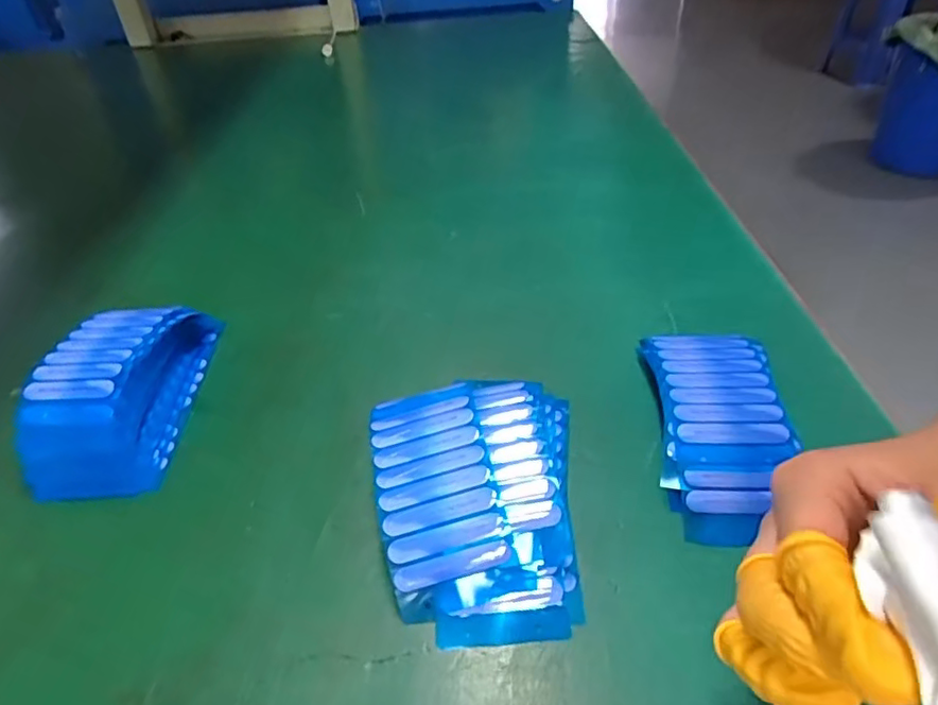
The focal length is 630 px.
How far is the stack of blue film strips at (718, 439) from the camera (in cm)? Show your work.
Edges: (708, 335), (744, 547)
Physical size ≈ 11.2 cm
Apparent size = √((744 - 708)² + (547 - 335)²) = 215 px
Distance = focal length × physical size / apparent size = 630 × 11.2 / 215 = 32.8 cm
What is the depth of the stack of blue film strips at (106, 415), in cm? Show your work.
Edges: (33, 496), (222, 325)
Physical size ≈ 15.3 cm
Apparent size = √((222 - 33)² + (496 - 325)²) = 255 px
Distance = focal length × physical size / apparent size = 630 × 15.3 / 255 = 37.8 cm
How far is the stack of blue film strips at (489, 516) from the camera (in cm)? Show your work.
Edges: (477, 380), (477, 647)
Physical size ≈ 12.9 cm
Apparent size = 647 - 380 = 267 px
Distance = focal length × physical size / apparent size = 630 × 12.9 / 267 = 30.4 cm
